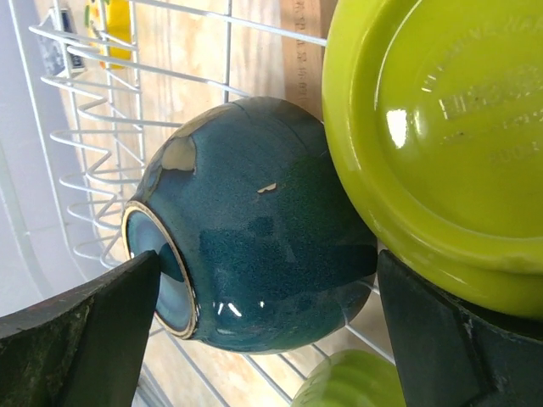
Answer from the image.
In the photo, the bowl located at (241, 211) appears, relative to the dish rack located at (114, 108), more to the right.
In image terms, the vertical direction the bowl located at (241, 211) must move to reach the dish rack located at (114, 108) is up.
the depth move for the dish rack located at (114, 108) to reach the bowl located at (241, 211), relative to the camera, is closer
